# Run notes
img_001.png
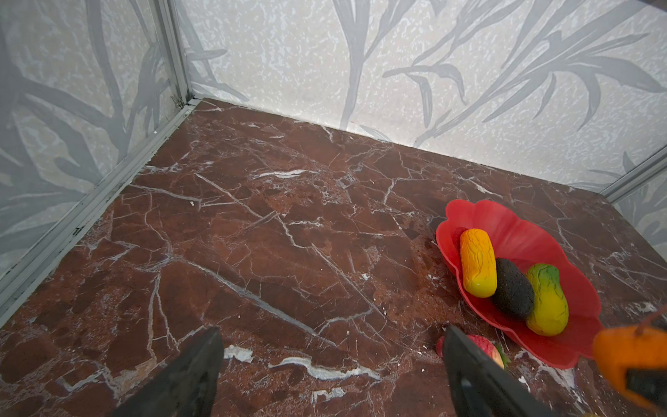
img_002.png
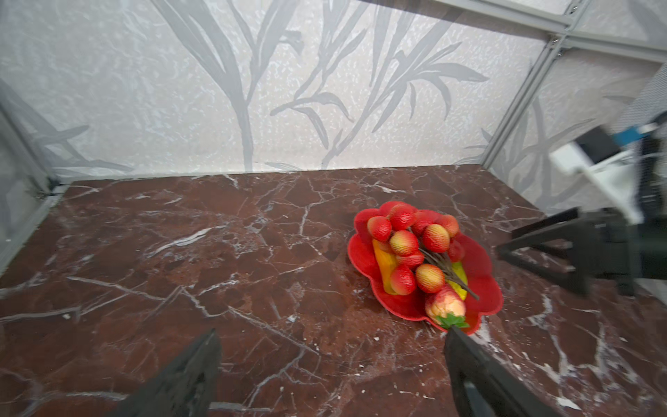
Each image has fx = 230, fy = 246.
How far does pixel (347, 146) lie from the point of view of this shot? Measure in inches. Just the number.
25.8

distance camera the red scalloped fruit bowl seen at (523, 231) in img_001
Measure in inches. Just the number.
16.9

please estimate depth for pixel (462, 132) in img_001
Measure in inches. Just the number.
23.7

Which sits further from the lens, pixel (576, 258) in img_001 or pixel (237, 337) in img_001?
pixel (576, 258) in img_001

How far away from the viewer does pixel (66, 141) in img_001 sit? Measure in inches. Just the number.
13.3

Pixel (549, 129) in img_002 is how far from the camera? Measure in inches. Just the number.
26.6

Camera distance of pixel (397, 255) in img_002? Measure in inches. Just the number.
14.7

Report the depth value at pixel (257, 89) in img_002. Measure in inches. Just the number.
19.9

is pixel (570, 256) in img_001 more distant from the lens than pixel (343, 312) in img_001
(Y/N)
Y

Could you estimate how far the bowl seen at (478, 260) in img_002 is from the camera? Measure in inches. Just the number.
16.6

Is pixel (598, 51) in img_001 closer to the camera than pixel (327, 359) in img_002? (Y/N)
N

